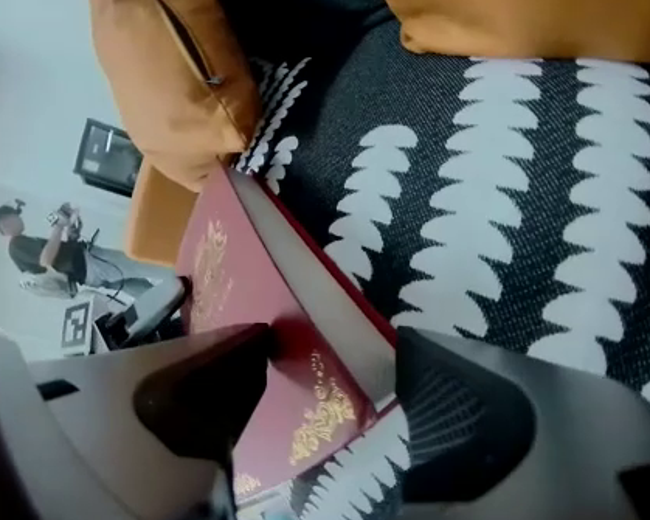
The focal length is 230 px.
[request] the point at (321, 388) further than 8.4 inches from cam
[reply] no
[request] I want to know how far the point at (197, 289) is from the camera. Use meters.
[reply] Somewhere near 0.208 meters.
